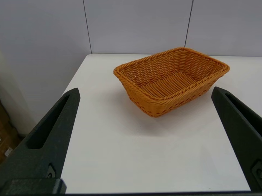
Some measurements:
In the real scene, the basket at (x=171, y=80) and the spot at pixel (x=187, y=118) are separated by one hundred seventy-six millimetres, point to point.
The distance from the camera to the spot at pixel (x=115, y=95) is five hundred thirty-one millimetres.
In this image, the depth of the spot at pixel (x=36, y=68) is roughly eight hundred twenty millimetres.
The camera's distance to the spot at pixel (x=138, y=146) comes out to three hundred eighty-seven millimetres.
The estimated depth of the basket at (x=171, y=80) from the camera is five hundred eighty-nine millimetres.
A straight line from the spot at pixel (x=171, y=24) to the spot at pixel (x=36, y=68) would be six hundred twenty-four millimetres long.
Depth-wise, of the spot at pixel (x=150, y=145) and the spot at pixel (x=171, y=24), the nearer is the spot at pixel (x=150, y=145).
